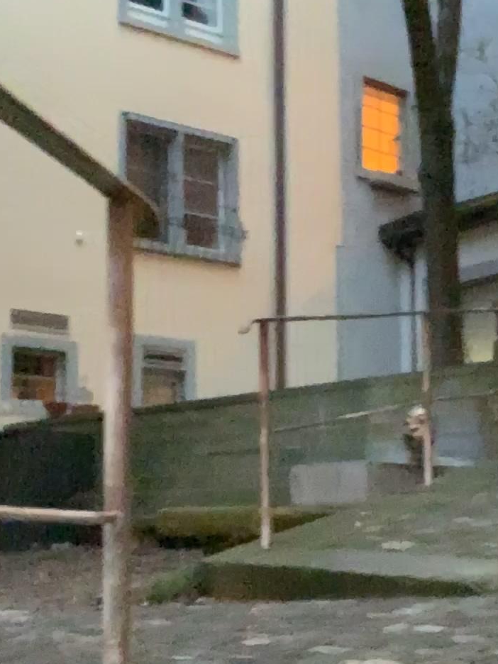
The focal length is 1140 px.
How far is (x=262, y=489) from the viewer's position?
3827 mm

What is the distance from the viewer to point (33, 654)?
251 cm

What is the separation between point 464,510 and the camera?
420cm

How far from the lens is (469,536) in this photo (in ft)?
12.2

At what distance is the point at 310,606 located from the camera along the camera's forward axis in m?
3.00
